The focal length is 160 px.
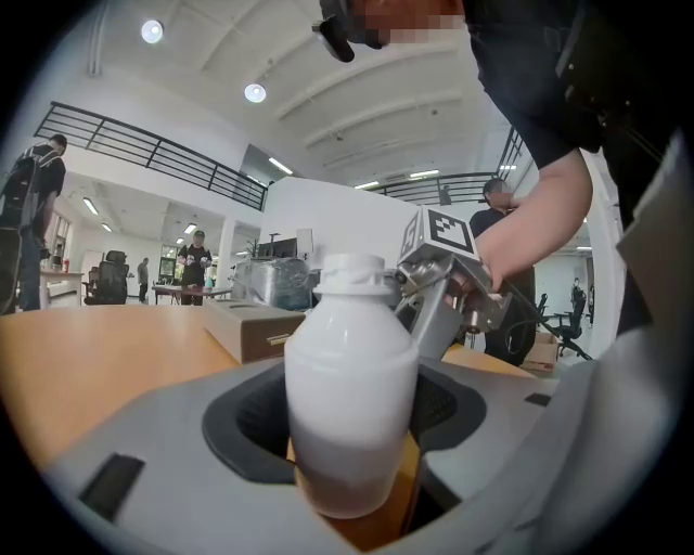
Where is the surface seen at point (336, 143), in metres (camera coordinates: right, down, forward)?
(-0.464, -6.435, 6.873)

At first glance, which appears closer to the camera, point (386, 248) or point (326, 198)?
point (386, 248)

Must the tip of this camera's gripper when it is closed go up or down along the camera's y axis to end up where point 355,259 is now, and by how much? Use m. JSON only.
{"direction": "up", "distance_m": 0.061}

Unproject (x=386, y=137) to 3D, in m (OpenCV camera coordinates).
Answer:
(1.892, -6.345, 6.214)

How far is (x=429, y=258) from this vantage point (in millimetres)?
178

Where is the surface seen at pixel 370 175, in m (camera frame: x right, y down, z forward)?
(1.463, -5.905, 8.940)

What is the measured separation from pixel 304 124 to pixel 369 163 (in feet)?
13.019

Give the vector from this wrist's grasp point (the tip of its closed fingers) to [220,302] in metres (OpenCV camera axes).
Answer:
(-0.377, 0.036, 0.298)

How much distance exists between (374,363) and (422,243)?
0.136 metres

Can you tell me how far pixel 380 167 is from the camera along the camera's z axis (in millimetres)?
8258

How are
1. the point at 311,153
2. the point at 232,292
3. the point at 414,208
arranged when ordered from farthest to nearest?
1. the point at 311,153
2. the point at 414,208
3. the point at 232,292

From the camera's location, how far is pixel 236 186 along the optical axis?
4.741 m

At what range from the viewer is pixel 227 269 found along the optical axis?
15.928ft

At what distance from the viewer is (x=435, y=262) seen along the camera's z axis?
6.81 inches

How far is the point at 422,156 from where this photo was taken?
694.9 cm

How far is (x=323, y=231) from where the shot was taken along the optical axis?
402.8 cm

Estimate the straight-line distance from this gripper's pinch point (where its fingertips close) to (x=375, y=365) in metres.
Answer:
0.036

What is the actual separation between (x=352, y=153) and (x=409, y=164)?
3136mm

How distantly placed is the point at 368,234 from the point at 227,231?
4.643 meters

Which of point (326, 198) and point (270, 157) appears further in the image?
point (270, 157)

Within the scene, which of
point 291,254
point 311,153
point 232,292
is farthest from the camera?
point 311,153

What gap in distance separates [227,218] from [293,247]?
9.670 ft

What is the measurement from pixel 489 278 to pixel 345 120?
8.489 metres

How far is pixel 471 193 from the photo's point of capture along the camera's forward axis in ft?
14.268

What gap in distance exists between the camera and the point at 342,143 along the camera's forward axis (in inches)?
269.85

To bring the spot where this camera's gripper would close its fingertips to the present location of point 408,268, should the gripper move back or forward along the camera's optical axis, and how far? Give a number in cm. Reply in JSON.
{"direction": "forward", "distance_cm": 10.1}

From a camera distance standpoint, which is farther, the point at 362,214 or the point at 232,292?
the point at 362,214
